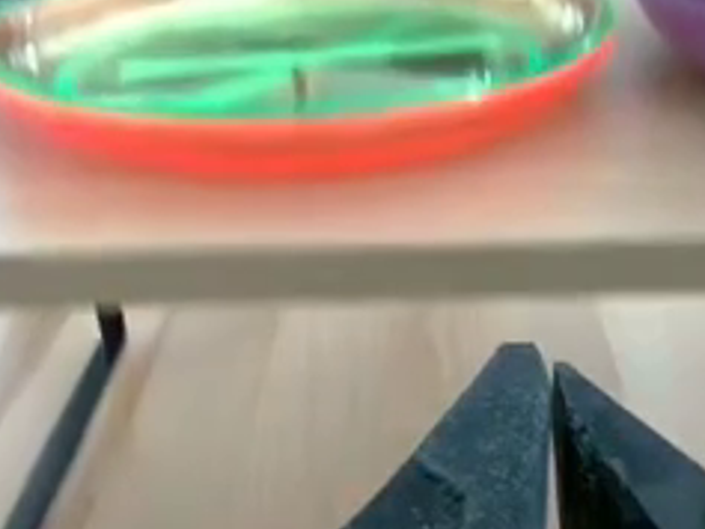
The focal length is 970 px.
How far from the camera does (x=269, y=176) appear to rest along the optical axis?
192 mm

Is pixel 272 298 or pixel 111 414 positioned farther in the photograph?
pixel 111 414

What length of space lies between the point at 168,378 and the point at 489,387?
1.007ft

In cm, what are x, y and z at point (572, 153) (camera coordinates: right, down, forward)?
(4.6, -2.3, 19.7)

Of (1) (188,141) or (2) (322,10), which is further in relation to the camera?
(2) (322,10)

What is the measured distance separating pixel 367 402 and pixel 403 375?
0.020 meters

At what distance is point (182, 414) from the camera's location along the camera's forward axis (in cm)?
36.7

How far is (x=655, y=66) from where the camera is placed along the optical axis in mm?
240

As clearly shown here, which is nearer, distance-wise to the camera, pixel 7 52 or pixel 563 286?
pixel 563 286

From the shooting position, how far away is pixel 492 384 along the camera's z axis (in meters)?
0.094

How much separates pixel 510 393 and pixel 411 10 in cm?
21.4

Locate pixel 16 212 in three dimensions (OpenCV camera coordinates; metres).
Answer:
(-0.062, -0.010, 0.186)

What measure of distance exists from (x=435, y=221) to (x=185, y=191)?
0.165 ft

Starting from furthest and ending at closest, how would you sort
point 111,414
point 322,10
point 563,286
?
point 111,414
point 322,10
point 563,286

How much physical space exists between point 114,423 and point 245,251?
0.215 metres

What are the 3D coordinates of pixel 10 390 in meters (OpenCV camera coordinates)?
(-0.131, 0.048, 0.387)

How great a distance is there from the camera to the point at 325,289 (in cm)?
17.1

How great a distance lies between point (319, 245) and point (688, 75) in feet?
0.393

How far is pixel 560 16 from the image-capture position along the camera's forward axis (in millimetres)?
247

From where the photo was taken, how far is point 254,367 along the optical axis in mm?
391

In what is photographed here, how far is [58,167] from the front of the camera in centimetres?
20.4

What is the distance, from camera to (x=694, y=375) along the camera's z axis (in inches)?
14.43

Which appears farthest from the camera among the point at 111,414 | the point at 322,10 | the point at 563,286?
the point at 111,414
